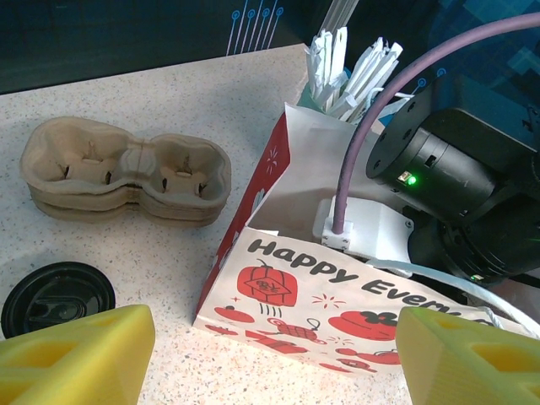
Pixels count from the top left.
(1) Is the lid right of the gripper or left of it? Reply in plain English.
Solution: I'm going with left.
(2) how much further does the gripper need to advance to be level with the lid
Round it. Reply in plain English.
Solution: 18 cm from the fingertips.
